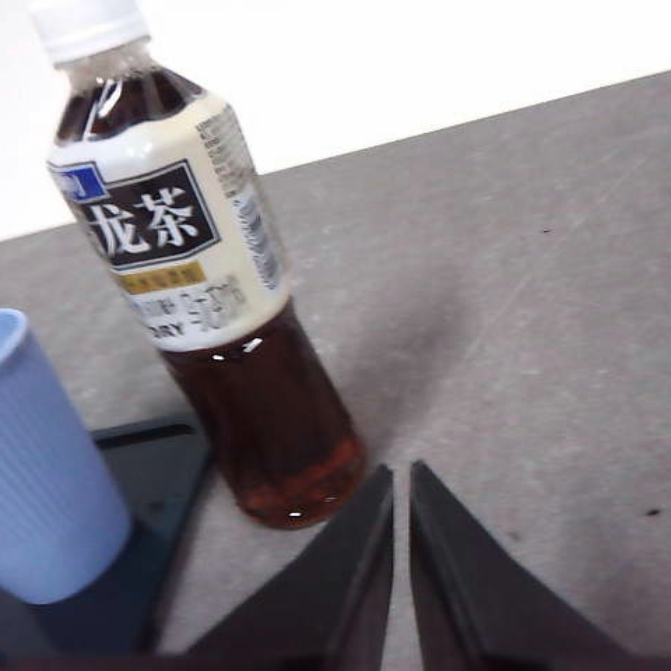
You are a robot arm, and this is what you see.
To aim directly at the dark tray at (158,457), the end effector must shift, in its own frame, down.
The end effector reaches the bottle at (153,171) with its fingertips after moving 7.6 cm to the left, 4.9 cm up and 9.4 cm forward.
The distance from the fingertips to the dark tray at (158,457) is 24.8 cm.
